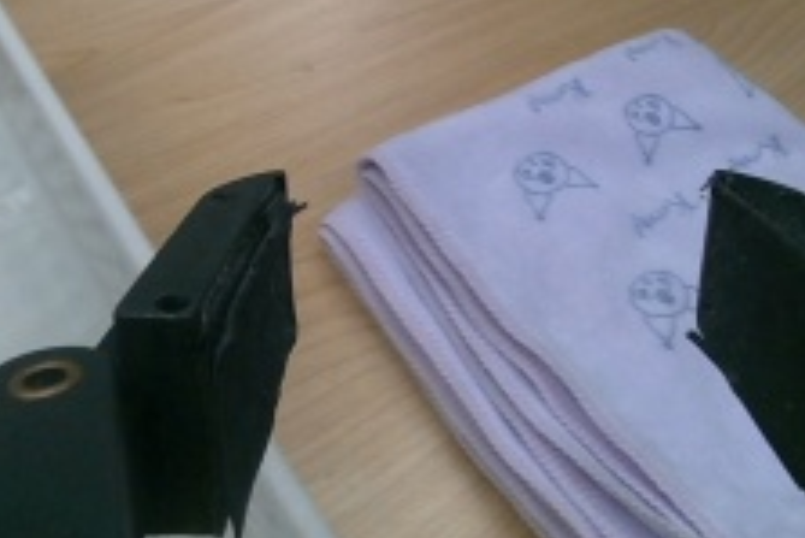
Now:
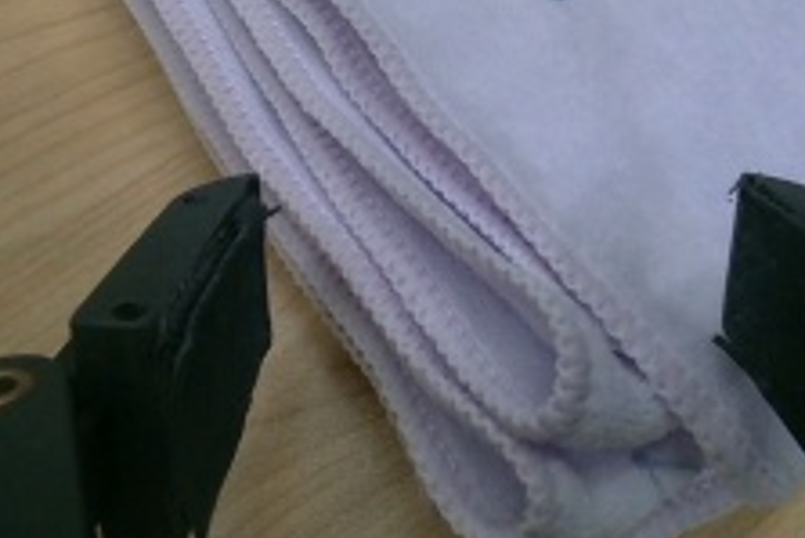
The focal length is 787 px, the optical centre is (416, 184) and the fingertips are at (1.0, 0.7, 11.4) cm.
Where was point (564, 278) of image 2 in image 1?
[704, 534]
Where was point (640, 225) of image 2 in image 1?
[739, 495]
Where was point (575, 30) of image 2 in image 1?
[682, 368]
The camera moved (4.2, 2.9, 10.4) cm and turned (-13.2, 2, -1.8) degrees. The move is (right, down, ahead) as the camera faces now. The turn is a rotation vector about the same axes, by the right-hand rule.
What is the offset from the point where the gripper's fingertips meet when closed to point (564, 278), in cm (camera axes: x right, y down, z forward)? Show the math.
Same point in image 1: (704, 534)
Lens distortion: small
Corrected for the turn = (704, 534) rotated by (13.2, -2, 1.8) degrees = (647, 339)
Parallax in x = 647 − 564 = 83 px
Pixels from centre = 647 − 416 = 231 px
Depth = (focal length × move right − pixels from centre × move ahead) ÷ parallax = (787 × 4.2 − 231 × 10.4) ÷ 83 = (3305.4 − 2402.4) ÷ 83 = 903 ÷ 83 = 10.9 cm
Right of the camera = (x − centre x) × depth ÷ focal length = (564 − 416) × 10.9 ÷ 787 = 2.0 cm
Down from the camera = (y − centre y) × depth ÷ focal length = (278 − 184) × 10.9 ÷ 787 = 1.3 cm
From the fingertips = (right, down, depth) − fingertips = (2.0, 1.3, 10.9) − (1.0, 0.7, 11.4) = (1.0, 0.6, -0.5) cm
Would the fingertips close on that exact spot? yes
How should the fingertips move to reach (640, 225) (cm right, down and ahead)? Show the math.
Same point in image 1: (739, 495)
Lens distortion: small
Corrected for the turn = (739, 495) rotated by (13.2, -2, 1.8) degrees = (682, 306)
Parallax in y = 306 − 225 = 81 px
Pixels from centre = 306 − 184 = 122 px
Depth = (focal length × move down − pixels from centre × move ahead) ÷ parallax = (787 × 2.9 − 122 × 10.4) ÷ 81 = (2282.3 − 1268.8) ÷ 81 = 1013.5 ÷ 81 = 12.5 cm
Right of the camera = (x − centre x) × depth ÷ focal length = (640 − 416) × 12.5 ÷ 787 = 3.6 cm
Down from the camera = (y − centre y) × depth ÷ focal length = (225 − 184) × 12.5 ÷ 787 = 0.7 cm
From the fingertips = (right, down, depth) − fingertips = (3.6, 0.7, 12.5) − (1.0, 0.7, 11.4) = (2.6, 0.0, 1.1) cm
Would the fingertips close on that exact spot? maybe
